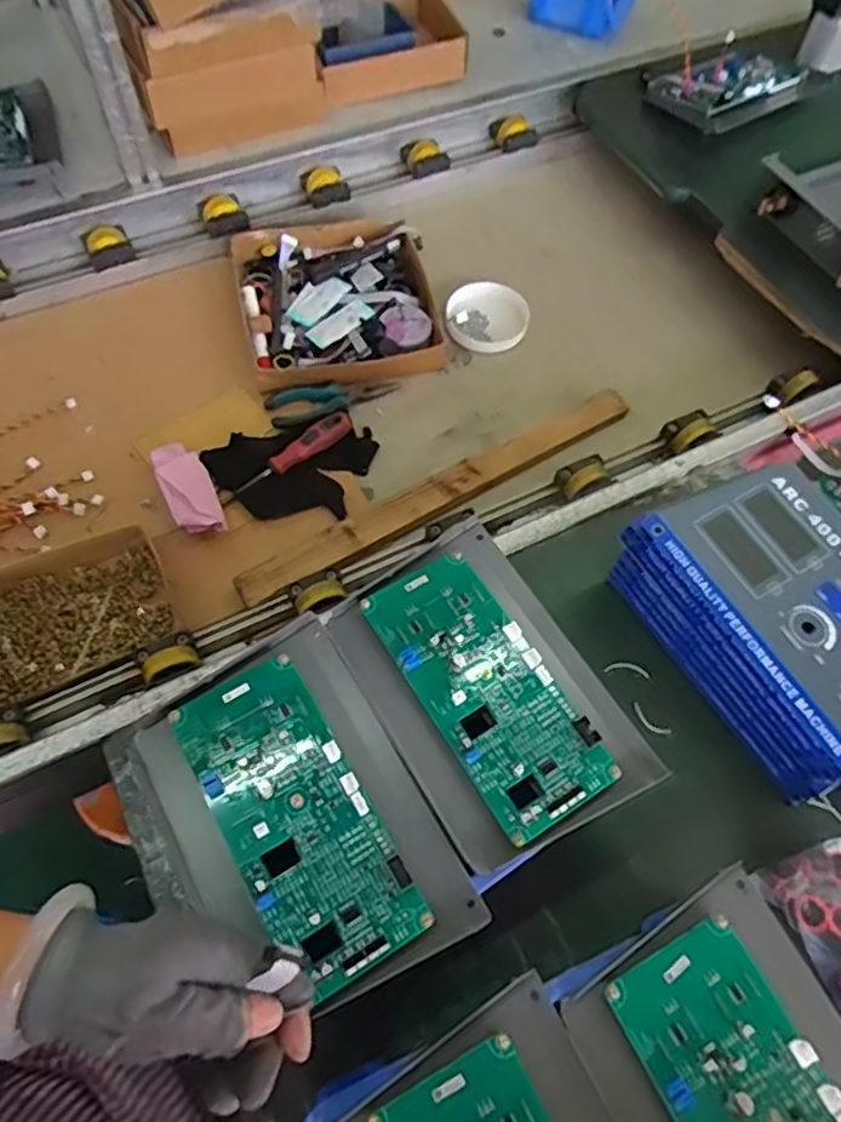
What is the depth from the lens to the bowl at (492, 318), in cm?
88.5
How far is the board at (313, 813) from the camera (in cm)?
45.3
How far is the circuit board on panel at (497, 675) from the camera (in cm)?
50.8
